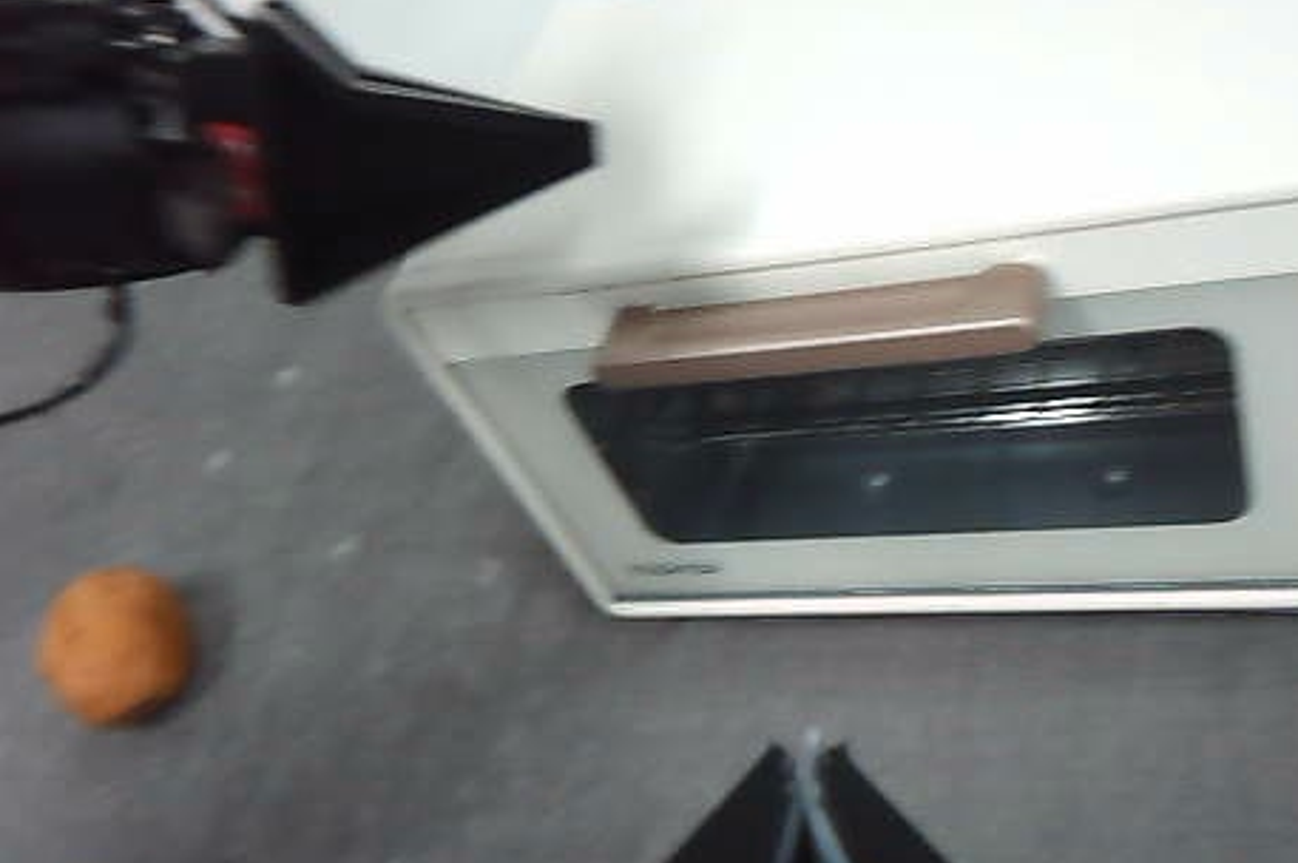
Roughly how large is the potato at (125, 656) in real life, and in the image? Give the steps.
Real span ≈ 7.3 cm
Endpoints: (77, 580), (159, 710)
Span in the image = √((159 − 77)² + (710 − 580)²) = 154 px
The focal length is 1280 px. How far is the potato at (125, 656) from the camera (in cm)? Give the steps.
Depth = focal length × real span / span in the image = 1280 × 7.3 / 154 = 60.7 cm
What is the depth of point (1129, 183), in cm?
34.1
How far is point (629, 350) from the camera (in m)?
0.384
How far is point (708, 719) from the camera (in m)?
0.521
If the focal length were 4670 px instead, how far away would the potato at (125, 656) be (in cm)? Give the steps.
Depth = focal length × real span / span in the image = 4670 × 7.3 / 154 = 221.4 cm
